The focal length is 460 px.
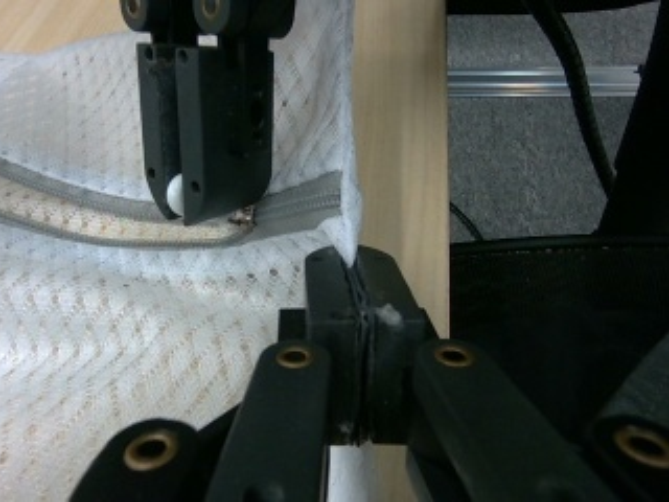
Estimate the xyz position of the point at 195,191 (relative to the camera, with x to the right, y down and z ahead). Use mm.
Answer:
(-34, -15, 110)

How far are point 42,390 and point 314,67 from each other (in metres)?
0.119

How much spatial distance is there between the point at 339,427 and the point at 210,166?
0.066 metres

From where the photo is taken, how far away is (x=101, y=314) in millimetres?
112

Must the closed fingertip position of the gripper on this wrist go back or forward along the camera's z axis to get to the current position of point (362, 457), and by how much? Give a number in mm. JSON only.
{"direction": "back", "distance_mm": 28}

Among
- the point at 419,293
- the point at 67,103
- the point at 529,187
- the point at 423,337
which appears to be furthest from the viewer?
the point at 529,187

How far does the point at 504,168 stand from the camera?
1070 millimetres

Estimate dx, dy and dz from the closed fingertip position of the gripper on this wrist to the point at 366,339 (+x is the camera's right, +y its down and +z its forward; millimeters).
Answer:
(2, 7, -40)

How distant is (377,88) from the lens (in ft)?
0.595

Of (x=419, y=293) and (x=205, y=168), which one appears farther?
(x=419, y=293)

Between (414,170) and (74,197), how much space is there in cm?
11.8

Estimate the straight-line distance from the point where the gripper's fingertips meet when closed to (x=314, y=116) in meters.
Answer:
0.058

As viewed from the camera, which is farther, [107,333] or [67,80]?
[67,80]

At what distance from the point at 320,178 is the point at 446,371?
0.083 m

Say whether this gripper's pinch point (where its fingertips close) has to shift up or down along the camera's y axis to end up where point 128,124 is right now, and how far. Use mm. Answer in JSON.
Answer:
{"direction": "up", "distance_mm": 54}

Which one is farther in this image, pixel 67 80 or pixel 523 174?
pixel 523 174

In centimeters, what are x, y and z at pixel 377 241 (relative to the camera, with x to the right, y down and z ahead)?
(1.3, -0.3, 14.3)

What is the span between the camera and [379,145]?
0.542 ft

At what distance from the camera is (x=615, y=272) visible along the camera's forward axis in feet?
0.883

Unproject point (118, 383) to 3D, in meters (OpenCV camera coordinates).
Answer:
(-0.049, 0.030, 0.101)

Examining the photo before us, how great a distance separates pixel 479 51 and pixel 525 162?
406 mm

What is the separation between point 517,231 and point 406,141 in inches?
35.03

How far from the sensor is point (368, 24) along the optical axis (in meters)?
0.204

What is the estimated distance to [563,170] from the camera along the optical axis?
3.491ft

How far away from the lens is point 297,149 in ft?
0.461

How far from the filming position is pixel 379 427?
3.03 inches

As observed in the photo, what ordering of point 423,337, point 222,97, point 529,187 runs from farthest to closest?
point 529,187 > point 222,97 > point 423,337
